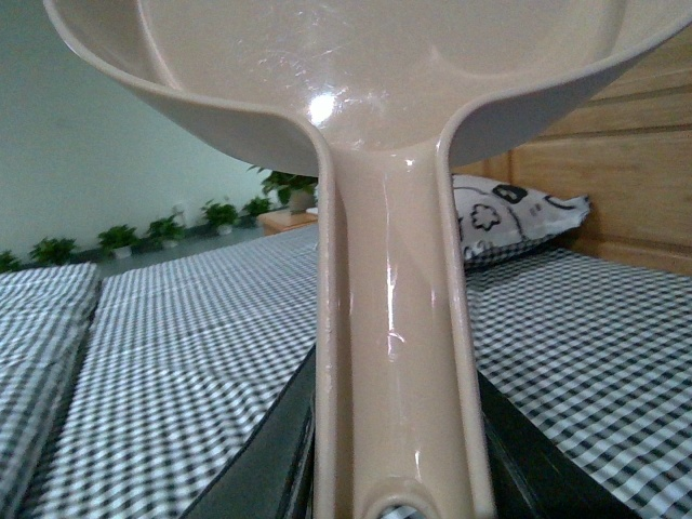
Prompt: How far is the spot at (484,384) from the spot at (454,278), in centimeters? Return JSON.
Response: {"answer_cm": 2.1}

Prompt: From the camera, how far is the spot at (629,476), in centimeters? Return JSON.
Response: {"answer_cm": 38.8}

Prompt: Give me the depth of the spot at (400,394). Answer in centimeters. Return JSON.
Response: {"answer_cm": 8.1}

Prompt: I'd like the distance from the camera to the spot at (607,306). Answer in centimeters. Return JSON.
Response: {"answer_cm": 70.4}

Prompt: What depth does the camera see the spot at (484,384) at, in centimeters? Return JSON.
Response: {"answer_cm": 8.2}

